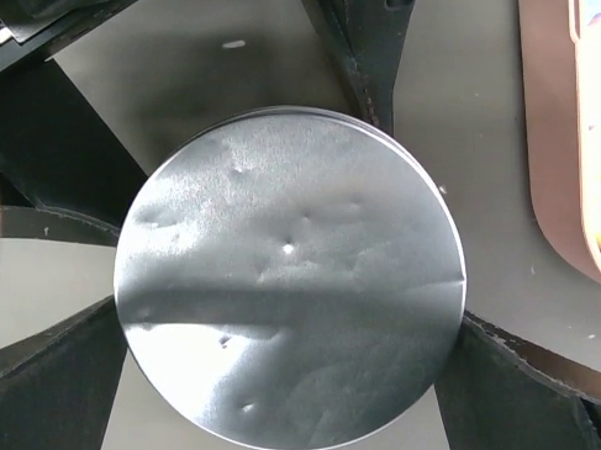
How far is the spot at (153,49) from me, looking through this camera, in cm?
I'd say 16.7 cm.
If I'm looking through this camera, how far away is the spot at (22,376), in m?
Somewhere near 0.085 m.
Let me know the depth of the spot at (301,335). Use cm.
11.2 cm or so.
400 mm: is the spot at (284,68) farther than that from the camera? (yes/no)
No
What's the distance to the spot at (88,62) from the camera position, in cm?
16.9 cm from the camera.
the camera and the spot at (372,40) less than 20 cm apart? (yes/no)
Yes
